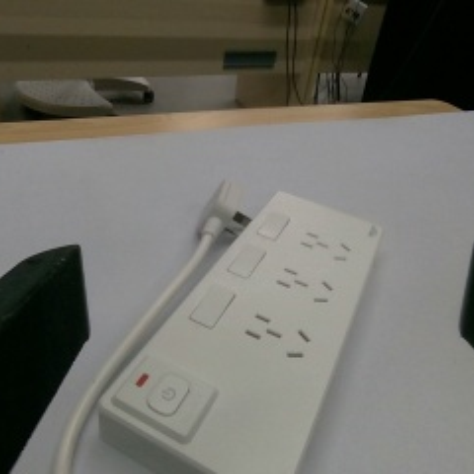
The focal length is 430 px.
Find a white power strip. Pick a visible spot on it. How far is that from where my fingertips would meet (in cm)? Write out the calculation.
Where the fingertips would meet: pixel (266, 261), depth ≈ 11.2 cm
White power strip: pixel (210, 403), depth ≈ 18.3 cm
Forward = object depth − fingertip depth = 18.3 − 11.2 = 7.1 cm
Right of the fingertips ≈ -1.7 cm
Down from the fingertips ≈ 6.5 cm
Total distance = √(forward² + right² + down²) = √(7.1² + (-1.7)² + 6.5²) = 9.8 cm
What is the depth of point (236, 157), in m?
0.42
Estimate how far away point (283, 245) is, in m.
0.28
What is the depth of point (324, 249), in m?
0.28
